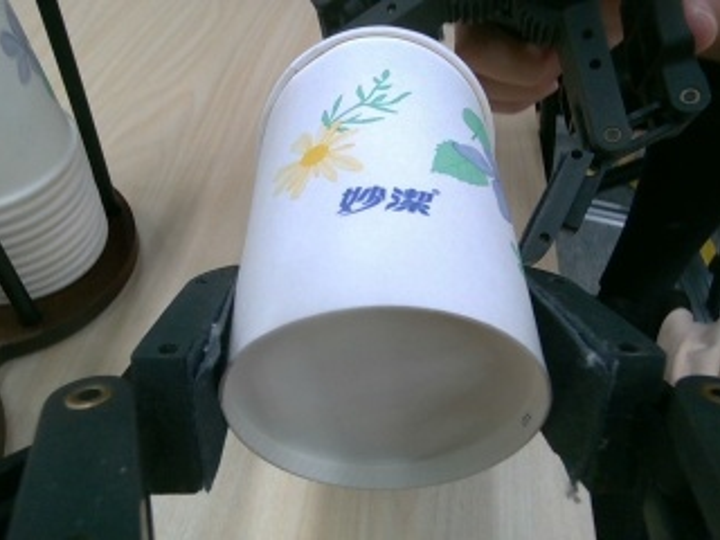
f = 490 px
Operator: Which one is closer to the lens, the point at (x=176, y=145) or the point at (x=408, y=298), in this image?
Robot: The point at (x=408, y=298).
Operator: the camera and the point at (x=3, y=352) more than 10 cm apart? (Y/N)
Robot: Y.
Operator: Distance of the point at (x=534, y=365) from camera < 14 cm? (Y/N)
Robot: Y.
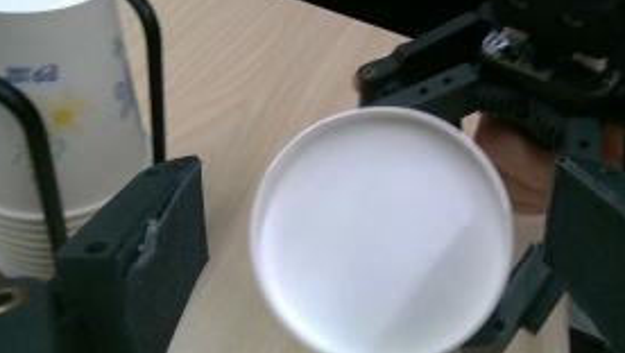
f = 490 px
Operator: Which one is closer to the lens, the point at (x=23, y=26) or the point at (x=180, y=19), in this image?
Robot: The point at (x=23, y=26).
Operator: the camera and the point at (x=542, y=102) more than 30 cm apart? (Y/N)
Robot: N.
Operator: Distance of the point at (x=184, y=240) from camera < 4 cm? (Y/N)
Robot: N.
